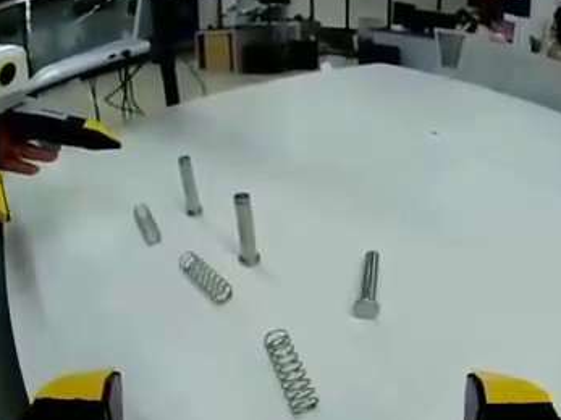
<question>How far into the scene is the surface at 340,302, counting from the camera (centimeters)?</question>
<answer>approx. 22.4 cm</answer>
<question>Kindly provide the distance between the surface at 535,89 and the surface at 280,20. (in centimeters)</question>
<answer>approx. 483.9 cm</answer>
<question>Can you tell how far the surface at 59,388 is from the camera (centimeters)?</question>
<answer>approx. 7.7 cm</answer>
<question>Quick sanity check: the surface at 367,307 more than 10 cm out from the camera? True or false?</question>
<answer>true</answer>
